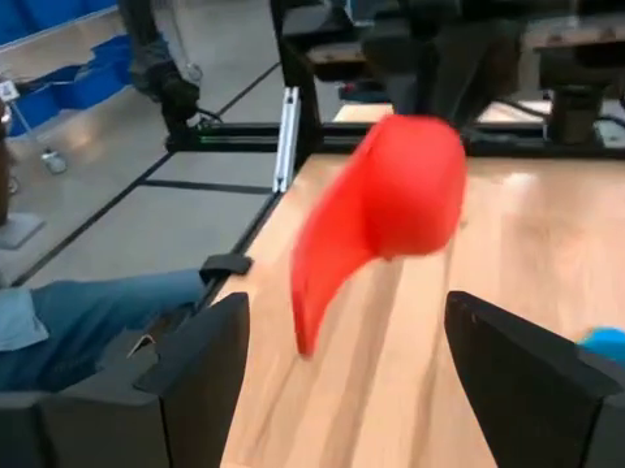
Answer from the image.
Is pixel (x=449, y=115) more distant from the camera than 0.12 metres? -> Yep
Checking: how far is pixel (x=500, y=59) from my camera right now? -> Around 0.197 metres
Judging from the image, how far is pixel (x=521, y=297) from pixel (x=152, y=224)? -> Around 2.030 metres
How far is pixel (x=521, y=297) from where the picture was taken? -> Around 0.383 metres
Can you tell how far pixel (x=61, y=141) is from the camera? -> Around 3.033 metres
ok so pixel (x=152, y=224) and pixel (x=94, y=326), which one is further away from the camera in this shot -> Pixel (x=152, y=224)
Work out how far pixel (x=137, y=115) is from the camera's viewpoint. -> Around 3.505 metres
